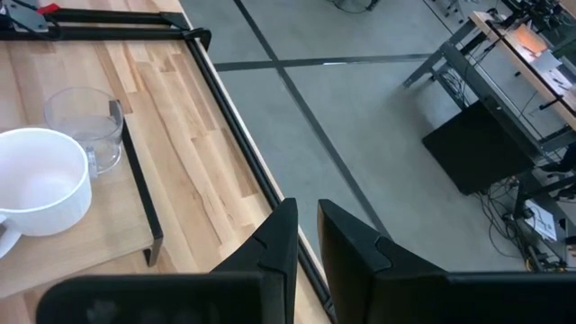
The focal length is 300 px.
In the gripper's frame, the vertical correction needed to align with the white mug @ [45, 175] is 0.064 meters down.
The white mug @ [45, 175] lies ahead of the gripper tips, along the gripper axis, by 0.178 meters.
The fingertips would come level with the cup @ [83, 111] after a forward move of 0.251 meters.
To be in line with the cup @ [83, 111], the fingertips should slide 0.254 meters to the left.
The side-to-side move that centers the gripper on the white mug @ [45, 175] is 0.258 meters to the left.
